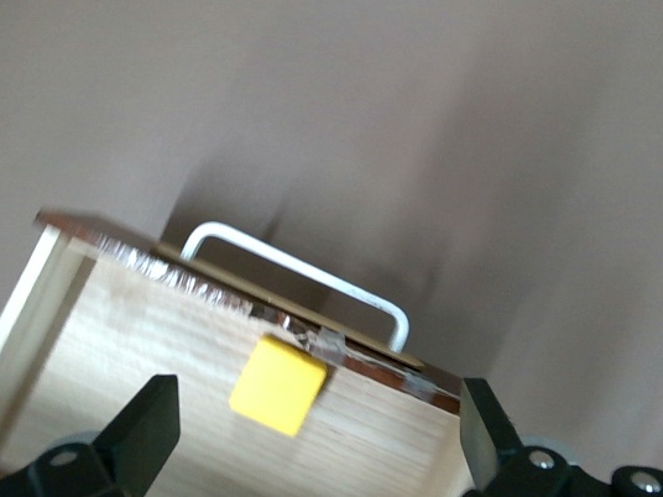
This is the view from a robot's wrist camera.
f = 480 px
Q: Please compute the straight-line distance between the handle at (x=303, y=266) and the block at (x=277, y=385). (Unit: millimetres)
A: 82 mm
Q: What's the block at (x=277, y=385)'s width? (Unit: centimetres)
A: 5.2 cm
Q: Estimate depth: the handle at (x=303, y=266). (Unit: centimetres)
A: 34.7 cm
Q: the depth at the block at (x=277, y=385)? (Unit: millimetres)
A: 317 mm
